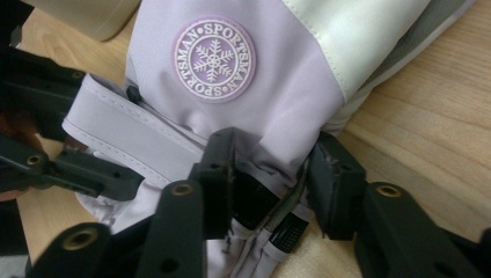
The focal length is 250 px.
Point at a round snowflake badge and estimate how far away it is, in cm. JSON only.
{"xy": [213, 50], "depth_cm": 8.7}
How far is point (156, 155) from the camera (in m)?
0.101
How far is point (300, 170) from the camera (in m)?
0.096
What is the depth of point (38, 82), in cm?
14.6
